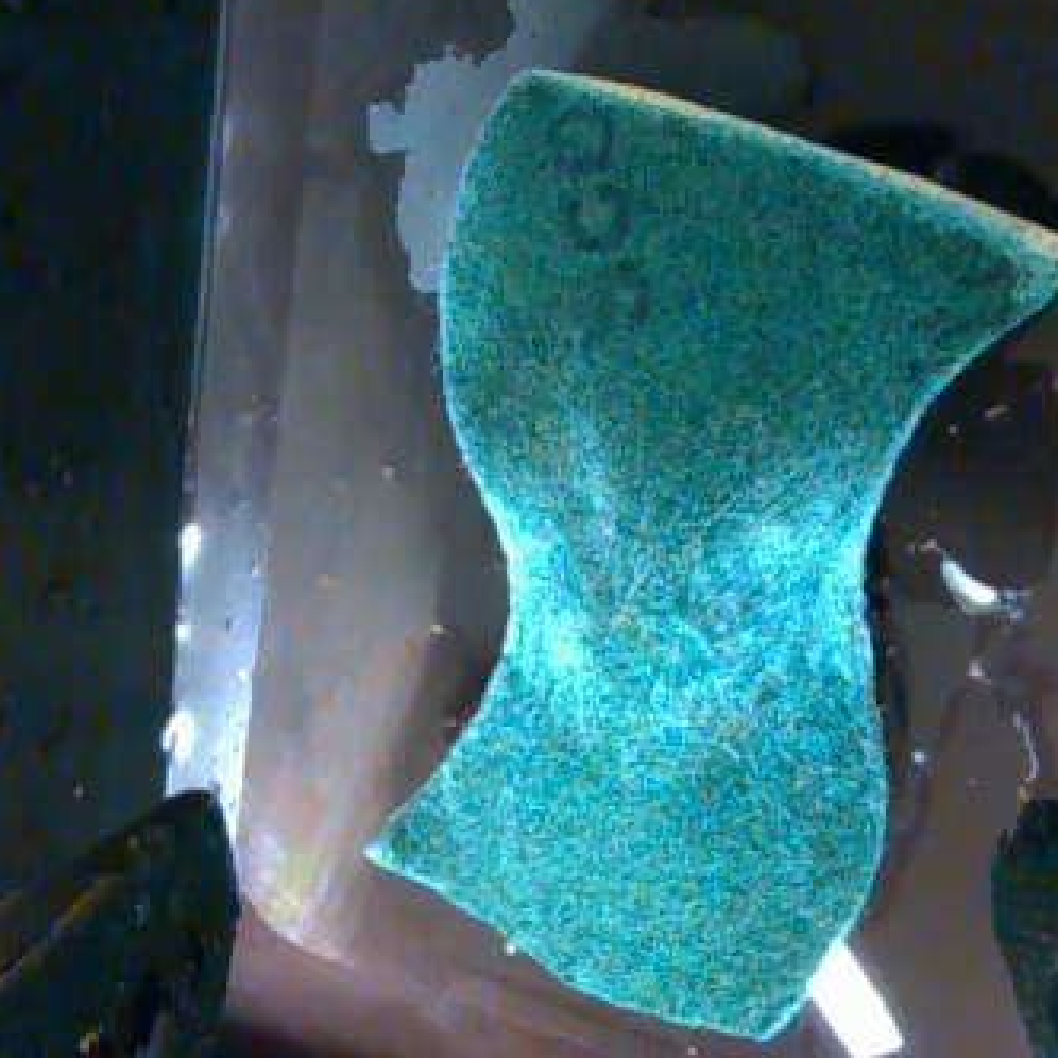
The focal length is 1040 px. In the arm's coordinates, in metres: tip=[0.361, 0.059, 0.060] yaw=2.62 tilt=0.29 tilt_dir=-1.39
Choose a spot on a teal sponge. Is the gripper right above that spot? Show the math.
Teal sponge: pixel (686, 517)
Going straight down, the gripper lands at: (666, 683)
Offset right in the picture ≈ 0.003 m
Offset up in the picture ≈ 0.023 m
Picture right, in the arm's axes = (cos(yaw), sin(yaw)) = (cos(2.62), sin(2.62)) = (-0.867, 0.498)
Picture up, in the arm's axes = (-sin(yaw), cos(yaw)) = (-0.498, -0.867)
Move = offset right × picture right + offset up × picture up = 0.003 × (-0.867, 0.498) + 0.023 × (-0.498, -0.867) = (-0.014, -0.018) m
Target = tip + move = (0.361, 0.059) + (-0.014, -0.018) = (0.347, 0.041) m
Length of the move = √((-0.014)² + (-0.018)²) = 0.023 m
Lined up (within 0.02 m)? 0.023 ≥ 0.02, so no
